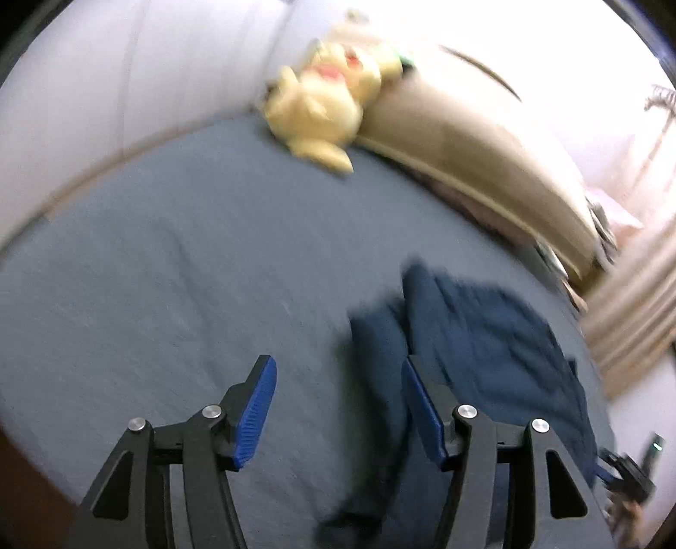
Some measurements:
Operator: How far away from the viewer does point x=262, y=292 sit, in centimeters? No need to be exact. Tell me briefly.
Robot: Measured from the camera, point x=262, y=292 is 24cm away.
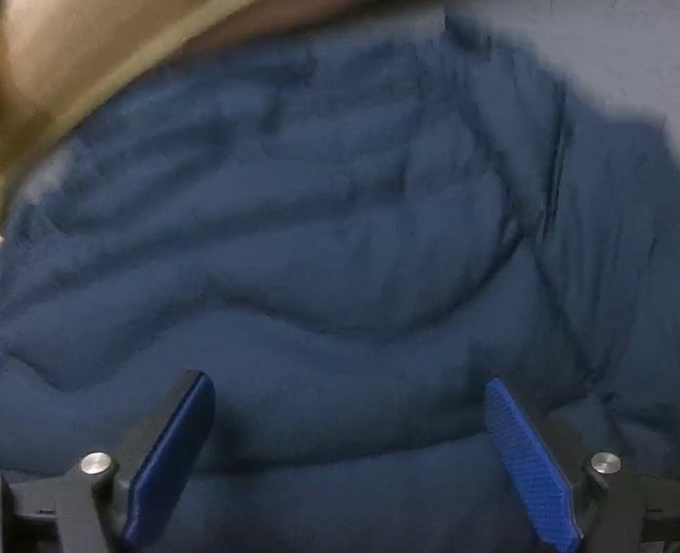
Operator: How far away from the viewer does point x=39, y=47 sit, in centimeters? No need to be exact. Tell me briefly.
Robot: Measured from the camera, point x=39, y=47 is 37cm away.
